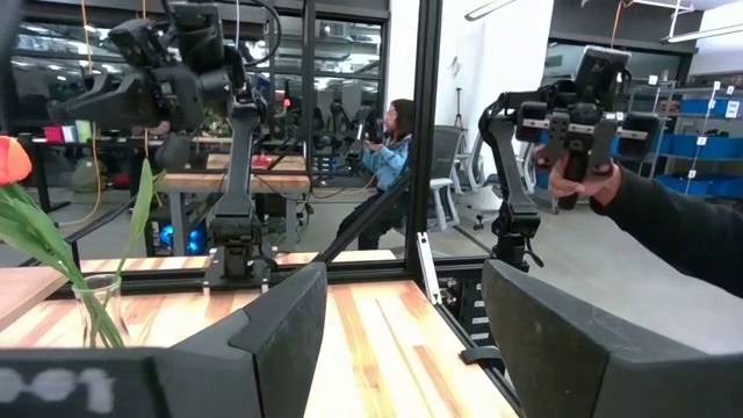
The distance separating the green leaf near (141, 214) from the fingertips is 16.6 inches.
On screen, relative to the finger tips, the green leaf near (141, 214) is higher.
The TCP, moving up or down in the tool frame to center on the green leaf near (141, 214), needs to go 3.6 inches down.
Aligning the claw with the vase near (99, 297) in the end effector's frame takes 12.5 inches left and 6.9 inches down.
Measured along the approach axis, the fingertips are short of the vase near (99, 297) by 10.2 inches.
